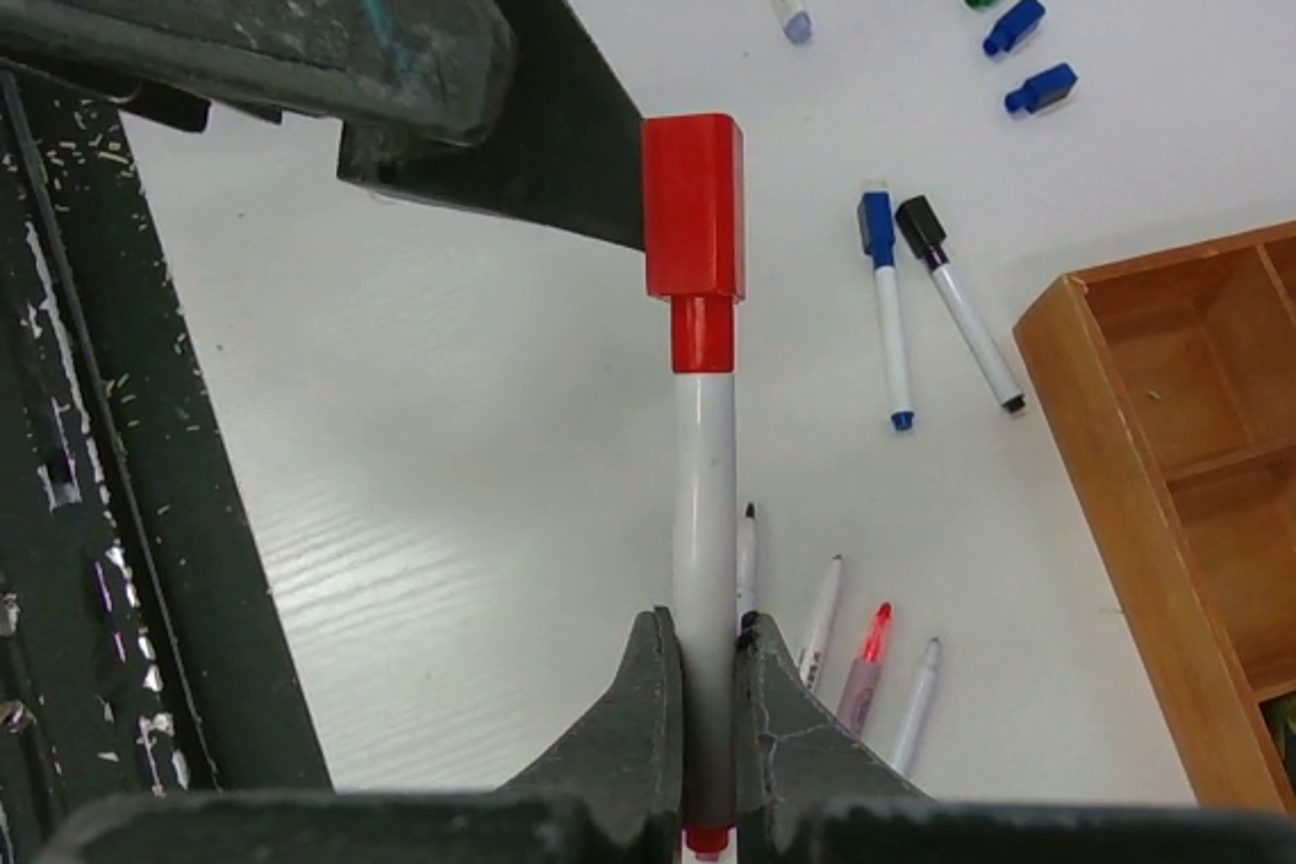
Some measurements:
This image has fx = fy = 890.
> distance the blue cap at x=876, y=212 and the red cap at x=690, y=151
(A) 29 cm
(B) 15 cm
A
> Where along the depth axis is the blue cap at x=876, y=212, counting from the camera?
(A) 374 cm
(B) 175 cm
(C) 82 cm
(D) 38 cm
D
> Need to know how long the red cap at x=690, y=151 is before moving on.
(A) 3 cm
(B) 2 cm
A
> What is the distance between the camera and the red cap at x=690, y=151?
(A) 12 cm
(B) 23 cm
A
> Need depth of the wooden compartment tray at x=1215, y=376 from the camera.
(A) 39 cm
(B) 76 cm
A
